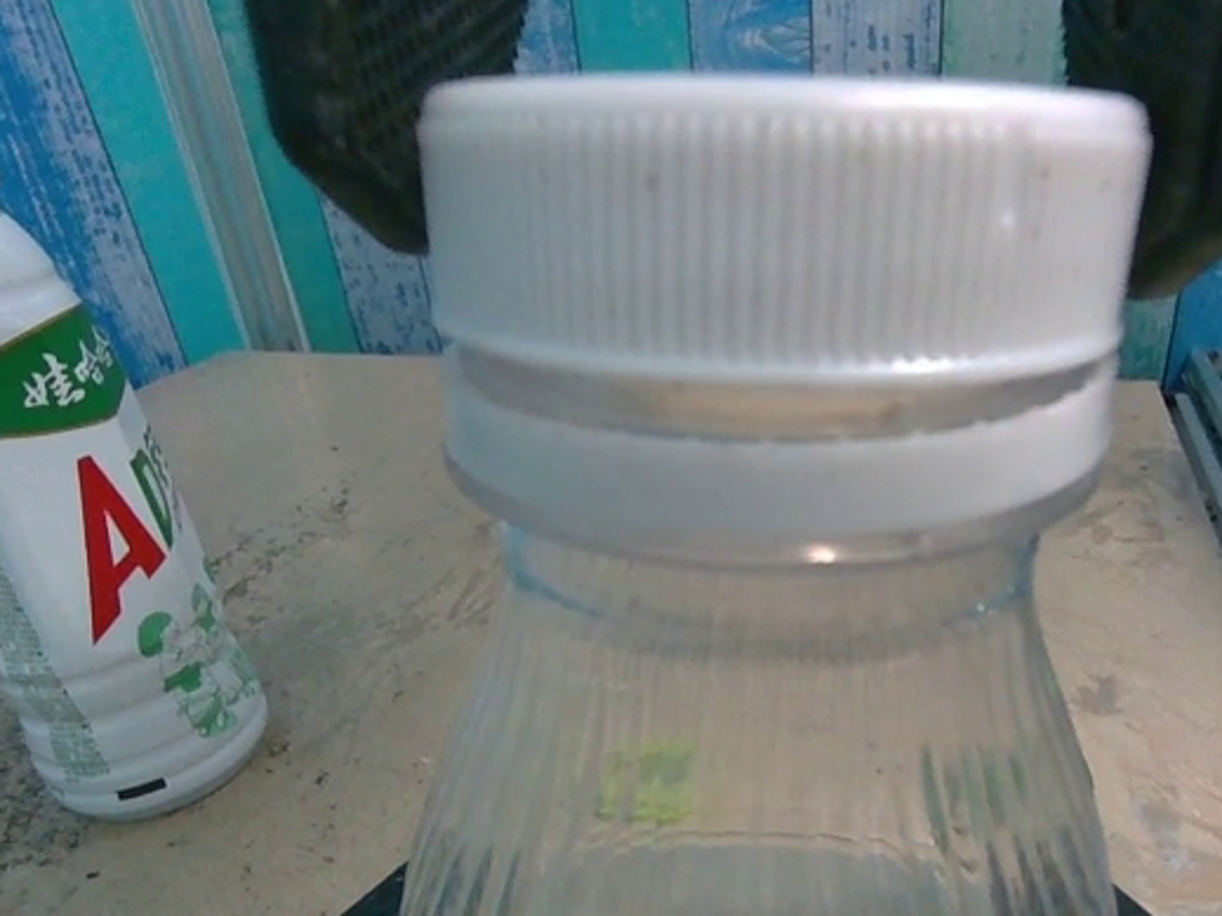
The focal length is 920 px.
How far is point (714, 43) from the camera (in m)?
0.599
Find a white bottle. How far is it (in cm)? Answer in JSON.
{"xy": [123, 669], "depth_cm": 26.4}
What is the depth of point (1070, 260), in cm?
5.5
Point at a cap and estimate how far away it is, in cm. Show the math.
Position in the image: (709, 231)
Edges: (775, 524), (785, 79)
Size in the image = √((785 - 775)² + (524 - 79)²) = 445 px
Physical size ≈ 2.4 cm
Distance from the camera = focal length × physical size / size in the image = 920 × 2.4 / 445 = 5.0 cm
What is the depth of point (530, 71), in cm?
63.6
